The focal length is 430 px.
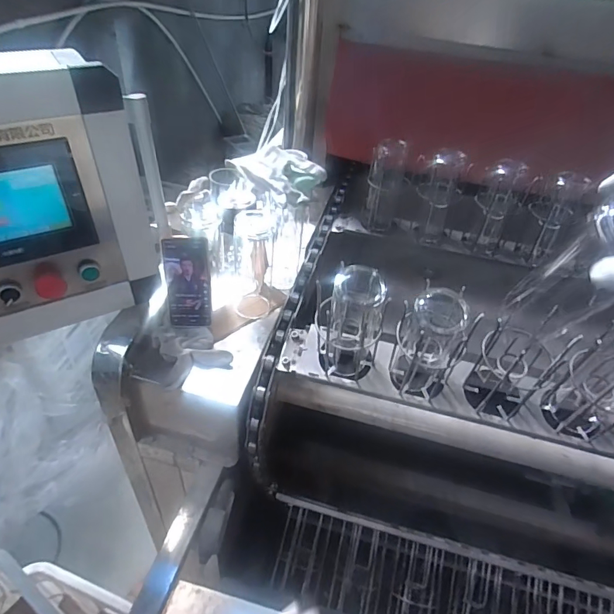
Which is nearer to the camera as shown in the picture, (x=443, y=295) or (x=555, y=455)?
(x=443, y=295)

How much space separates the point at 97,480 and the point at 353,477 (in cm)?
114.3

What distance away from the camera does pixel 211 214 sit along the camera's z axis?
2.519ft

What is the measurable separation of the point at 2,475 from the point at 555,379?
1.58 m

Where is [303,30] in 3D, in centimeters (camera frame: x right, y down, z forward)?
(-0.7, -60.2, 94.8)

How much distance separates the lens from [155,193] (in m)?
0.70

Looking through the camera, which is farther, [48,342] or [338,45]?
[48,342]

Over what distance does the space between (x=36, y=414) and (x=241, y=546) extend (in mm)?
963

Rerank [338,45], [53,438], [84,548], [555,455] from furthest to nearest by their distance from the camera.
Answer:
[53,438] > [84,548] > [338,45] > [555,455]

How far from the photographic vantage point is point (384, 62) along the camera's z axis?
3.202 feet

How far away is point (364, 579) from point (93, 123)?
90.7 cm

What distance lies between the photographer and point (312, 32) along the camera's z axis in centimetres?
94.9

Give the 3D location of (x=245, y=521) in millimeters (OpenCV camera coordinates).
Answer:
(-176, 620, 1255)

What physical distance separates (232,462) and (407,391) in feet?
1.09

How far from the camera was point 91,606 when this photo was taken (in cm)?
87.4

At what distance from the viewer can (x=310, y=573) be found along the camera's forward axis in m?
0.86

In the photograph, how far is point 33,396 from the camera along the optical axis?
5.352ft

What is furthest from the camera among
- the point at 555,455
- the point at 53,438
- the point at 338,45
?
the point at 53,438

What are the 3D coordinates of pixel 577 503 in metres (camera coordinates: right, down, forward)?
(0.656, 0.476, 1.054)

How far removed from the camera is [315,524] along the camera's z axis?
88.2 cm

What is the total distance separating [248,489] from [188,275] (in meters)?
0.81

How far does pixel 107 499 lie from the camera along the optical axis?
5.746 feet

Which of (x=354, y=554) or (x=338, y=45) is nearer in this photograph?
(x=354, y=554)
